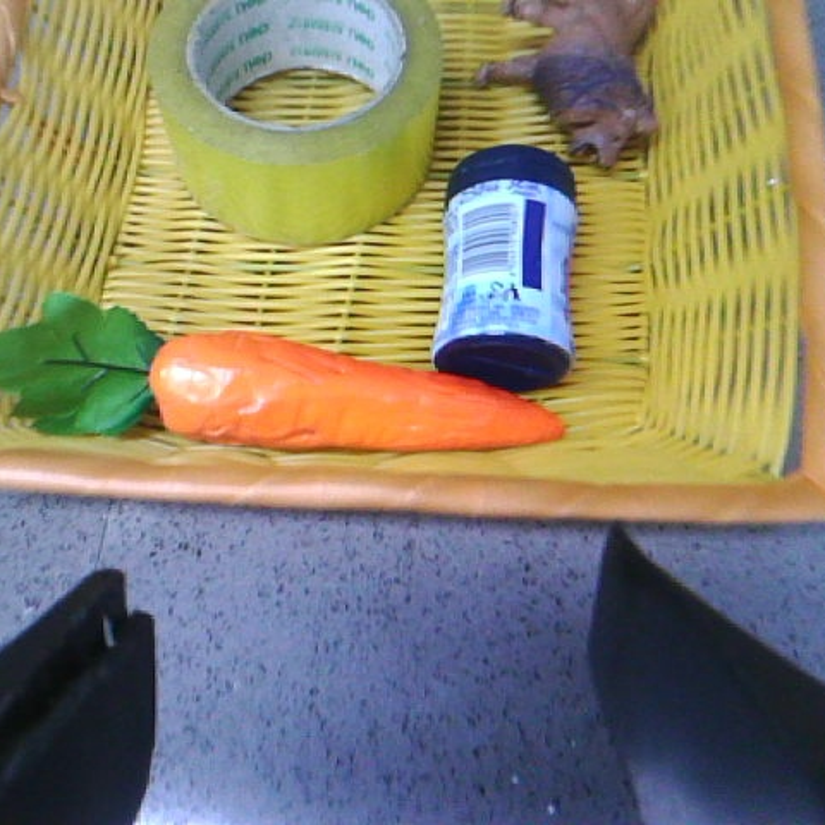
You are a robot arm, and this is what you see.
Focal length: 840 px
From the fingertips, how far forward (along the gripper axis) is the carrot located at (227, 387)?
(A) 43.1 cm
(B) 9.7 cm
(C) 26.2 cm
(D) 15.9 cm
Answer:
(D) 15.9 cm
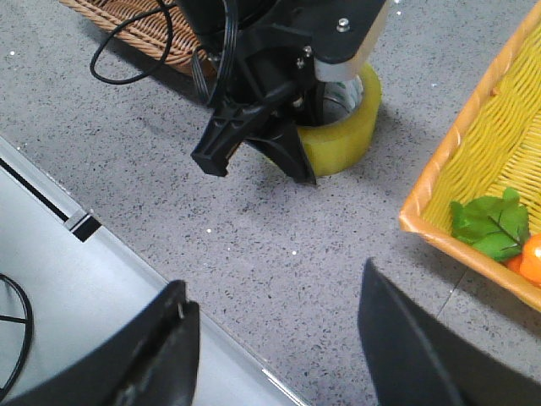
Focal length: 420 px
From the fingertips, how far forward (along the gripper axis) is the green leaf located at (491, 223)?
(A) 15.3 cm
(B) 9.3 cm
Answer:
(A) 15.3 cm
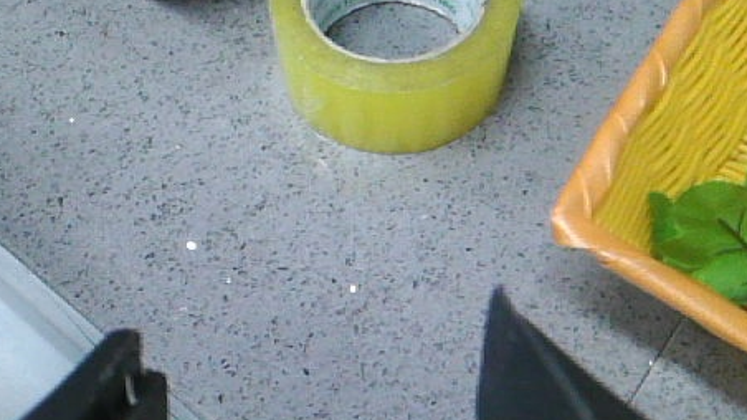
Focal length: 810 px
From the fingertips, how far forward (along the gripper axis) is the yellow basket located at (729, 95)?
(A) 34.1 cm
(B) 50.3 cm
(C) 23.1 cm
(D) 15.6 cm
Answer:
(C) 23.1 cm
